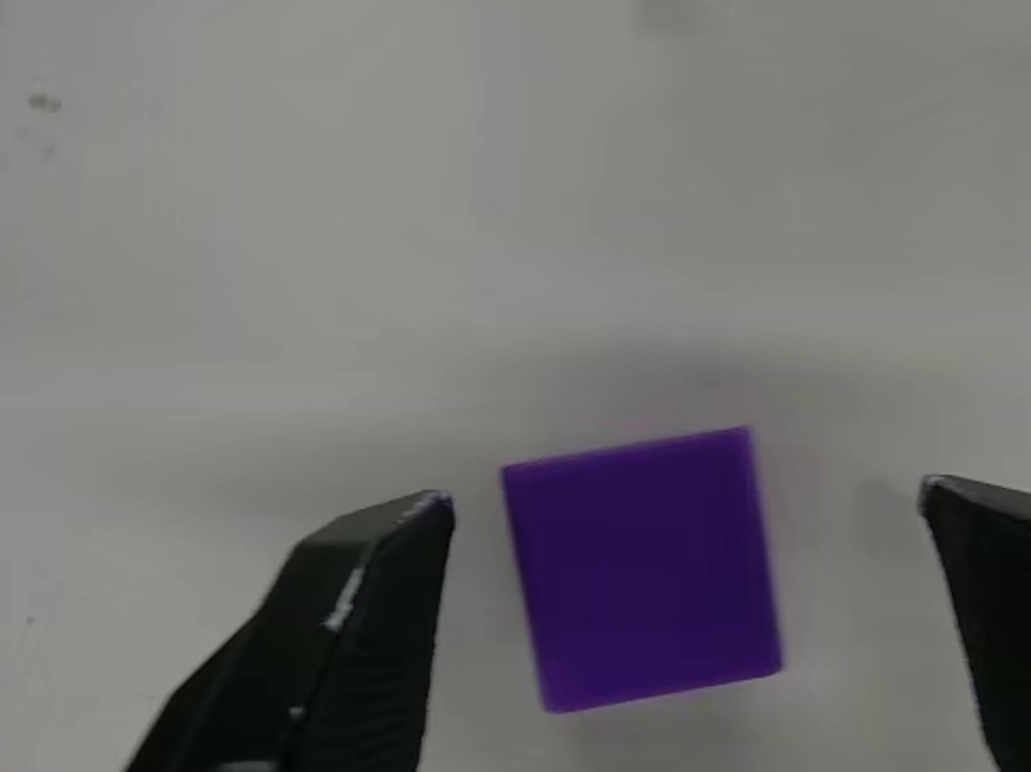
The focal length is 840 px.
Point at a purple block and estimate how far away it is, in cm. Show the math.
Location: (640, 542)
Opposite edges: (625, 448), (665, 693)
Apparent span = sqrt((665 - 625)^2 + (693 - 448)^2) = 248 px
Real span ≈ 2.8 cm
Depth = focal length * real span / apparent span = 840 * 2.8 / 248 = 9.5 cm
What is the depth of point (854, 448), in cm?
11.3
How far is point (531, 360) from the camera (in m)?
0.116
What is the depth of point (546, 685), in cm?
9.4
